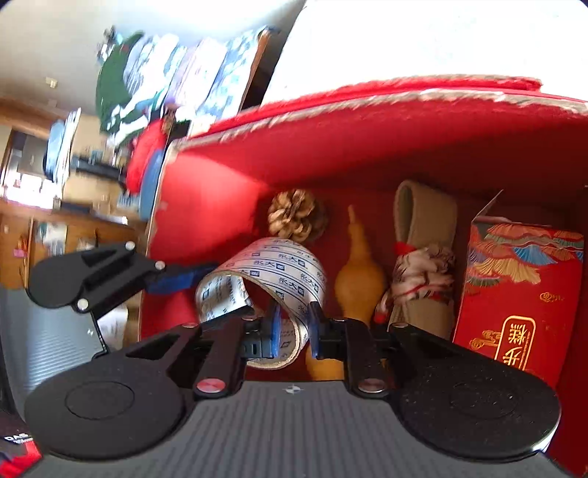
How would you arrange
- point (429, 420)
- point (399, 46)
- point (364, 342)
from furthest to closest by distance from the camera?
point (399, 46) > point (364, 342) > point (429, 420)

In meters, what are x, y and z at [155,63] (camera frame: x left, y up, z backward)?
(0.311, 0.391, -0.464)

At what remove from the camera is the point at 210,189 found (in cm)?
21.6

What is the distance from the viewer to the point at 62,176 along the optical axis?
2.620 ft

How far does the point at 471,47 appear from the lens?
176 millimetres

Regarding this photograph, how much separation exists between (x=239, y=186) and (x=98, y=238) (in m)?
2.410

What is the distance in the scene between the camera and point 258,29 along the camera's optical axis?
412mm

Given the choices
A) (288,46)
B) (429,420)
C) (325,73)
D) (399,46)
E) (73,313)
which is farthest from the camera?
(288,46)

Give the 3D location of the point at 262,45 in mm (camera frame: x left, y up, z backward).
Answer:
(58, 349, -405)

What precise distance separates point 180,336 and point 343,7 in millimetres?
420

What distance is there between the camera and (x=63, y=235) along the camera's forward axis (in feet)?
5.810

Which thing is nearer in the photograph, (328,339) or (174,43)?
(328,339)

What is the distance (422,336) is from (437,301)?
85 millimetres

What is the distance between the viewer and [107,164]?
2.440ft

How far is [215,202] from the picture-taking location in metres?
0.223

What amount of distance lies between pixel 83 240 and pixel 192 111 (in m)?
2.185

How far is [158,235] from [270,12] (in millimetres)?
570

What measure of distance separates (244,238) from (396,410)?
0.221 meters

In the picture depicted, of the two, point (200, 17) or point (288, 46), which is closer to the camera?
point (288, 46)

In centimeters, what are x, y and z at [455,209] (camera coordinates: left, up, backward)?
(-10.4, 1.9, -15.5)

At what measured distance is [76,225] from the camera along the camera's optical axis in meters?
1.849

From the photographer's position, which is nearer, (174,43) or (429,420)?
(429,420)

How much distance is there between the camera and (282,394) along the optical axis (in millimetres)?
53
